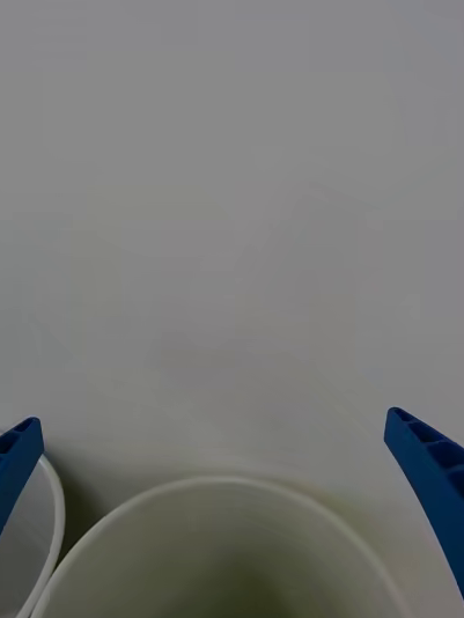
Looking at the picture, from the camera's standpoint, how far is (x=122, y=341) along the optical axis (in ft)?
0.972

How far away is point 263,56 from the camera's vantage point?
0.762 feet

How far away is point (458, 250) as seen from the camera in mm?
251

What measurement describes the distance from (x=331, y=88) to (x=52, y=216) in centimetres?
17.8

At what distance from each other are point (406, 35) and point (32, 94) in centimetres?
20.2

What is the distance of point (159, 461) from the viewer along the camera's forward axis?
341 mm

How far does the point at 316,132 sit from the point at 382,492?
9.27 inches

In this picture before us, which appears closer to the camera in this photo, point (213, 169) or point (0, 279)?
point (213, 169)

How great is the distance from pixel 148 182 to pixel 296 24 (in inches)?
4.46

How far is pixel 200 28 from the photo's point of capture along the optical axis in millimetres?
231

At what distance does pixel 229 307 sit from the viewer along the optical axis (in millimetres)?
275

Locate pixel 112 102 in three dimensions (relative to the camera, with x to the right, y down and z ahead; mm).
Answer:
(-67, -117, 250)

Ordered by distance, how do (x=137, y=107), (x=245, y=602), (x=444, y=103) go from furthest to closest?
(x=245, y=602)
(x=137, y=107)
(x=444, y=103)

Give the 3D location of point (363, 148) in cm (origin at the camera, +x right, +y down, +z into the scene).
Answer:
(6.9, -8.5, 24.0)

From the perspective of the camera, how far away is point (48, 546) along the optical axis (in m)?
0.323

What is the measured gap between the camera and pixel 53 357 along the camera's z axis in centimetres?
31.2

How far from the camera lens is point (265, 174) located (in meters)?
0.250

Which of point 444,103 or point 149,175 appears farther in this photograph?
point 149,175

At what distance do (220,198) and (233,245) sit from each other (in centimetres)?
2.8

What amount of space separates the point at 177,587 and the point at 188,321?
0.208 meters

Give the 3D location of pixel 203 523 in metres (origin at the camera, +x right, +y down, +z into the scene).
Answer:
(-0.021, 0.155, 0.330)

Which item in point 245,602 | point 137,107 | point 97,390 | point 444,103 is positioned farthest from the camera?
point 245,602

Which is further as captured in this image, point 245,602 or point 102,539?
point 245,602
